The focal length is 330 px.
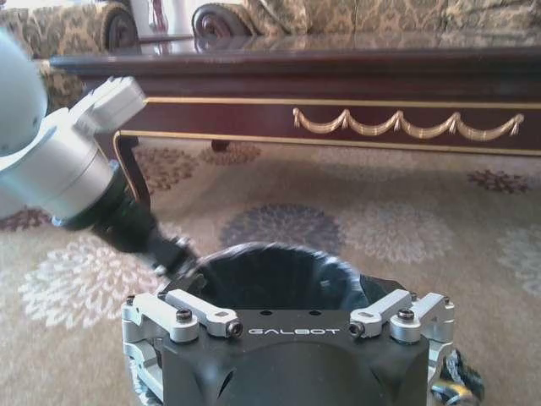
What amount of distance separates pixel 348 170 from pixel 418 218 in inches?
16.41

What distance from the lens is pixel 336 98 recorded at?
2.316 ft

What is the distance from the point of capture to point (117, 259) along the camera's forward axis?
923 millimetres

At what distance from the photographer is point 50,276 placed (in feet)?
2.848

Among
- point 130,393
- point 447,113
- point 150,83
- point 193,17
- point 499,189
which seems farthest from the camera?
point 193,17

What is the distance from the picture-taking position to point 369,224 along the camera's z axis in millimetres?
1017

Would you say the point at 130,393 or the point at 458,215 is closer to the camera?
the point at 130,393

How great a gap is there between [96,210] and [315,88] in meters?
0.566

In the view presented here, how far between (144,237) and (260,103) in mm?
544

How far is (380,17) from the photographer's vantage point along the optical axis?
2040 mm

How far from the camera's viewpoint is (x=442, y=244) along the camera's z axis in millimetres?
915

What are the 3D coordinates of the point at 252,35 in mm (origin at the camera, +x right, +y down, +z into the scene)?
(-80, -960, 1857)

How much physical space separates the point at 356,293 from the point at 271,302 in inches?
4.39

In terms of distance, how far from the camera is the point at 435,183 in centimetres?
124.1

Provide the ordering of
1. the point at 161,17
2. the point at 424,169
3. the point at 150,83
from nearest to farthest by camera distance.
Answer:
the point at 150,83, the point at 424,169, the point at 161,17

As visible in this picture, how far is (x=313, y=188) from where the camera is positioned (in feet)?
4.111

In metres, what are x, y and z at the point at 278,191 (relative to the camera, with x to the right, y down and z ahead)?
(0.045, -0.051, 1.237)

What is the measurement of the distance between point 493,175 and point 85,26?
180.5 centimetres

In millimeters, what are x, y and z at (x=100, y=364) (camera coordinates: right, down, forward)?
(-321, 307, 633)

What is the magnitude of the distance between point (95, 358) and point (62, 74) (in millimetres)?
1082

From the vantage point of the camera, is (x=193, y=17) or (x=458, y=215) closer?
(x=458, y=215)

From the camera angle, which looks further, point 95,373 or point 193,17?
point 193,17

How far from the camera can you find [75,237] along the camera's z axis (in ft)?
3.370
